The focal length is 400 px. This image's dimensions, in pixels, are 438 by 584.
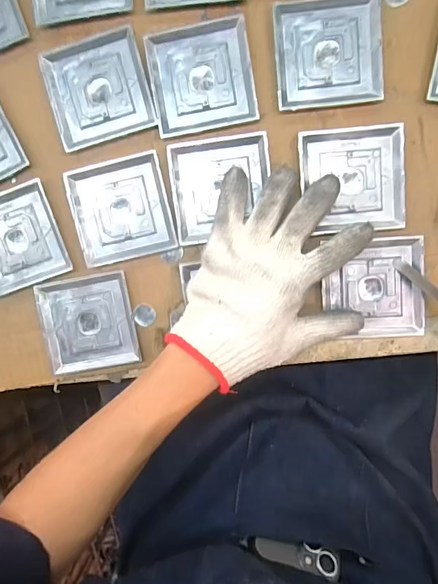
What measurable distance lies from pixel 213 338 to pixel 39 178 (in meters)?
0.225

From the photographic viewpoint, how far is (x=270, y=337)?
0.324m

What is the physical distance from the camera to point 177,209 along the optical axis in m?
0.369

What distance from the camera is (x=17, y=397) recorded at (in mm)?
749

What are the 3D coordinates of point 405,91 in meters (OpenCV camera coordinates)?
(0.163, -0.175, 0.348)

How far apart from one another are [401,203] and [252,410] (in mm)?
249

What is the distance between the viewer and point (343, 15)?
13.55 inches

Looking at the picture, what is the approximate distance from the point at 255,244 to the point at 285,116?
0.123 meters

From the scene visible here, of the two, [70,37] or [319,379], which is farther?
[319,379]

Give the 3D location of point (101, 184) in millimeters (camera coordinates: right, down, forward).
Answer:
(-110, -101, 373)

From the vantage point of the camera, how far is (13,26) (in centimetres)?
36.5

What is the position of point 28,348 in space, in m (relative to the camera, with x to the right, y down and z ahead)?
(-0.191, 0.057, 0.399)

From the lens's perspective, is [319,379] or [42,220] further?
[319,379]

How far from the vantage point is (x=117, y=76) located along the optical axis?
1.187ft

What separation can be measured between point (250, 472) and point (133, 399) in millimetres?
146

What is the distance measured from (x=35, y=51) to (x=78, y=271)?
0.204 metres

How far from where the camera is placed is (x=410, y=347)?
0.372 meters

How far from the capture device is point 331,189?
34.1cm

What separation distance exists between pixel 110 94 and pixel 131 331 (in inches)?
8.69

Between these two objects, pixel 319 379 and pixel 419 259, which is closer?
pixel 419 259

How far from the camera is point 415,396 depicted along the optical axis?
1.358 ft
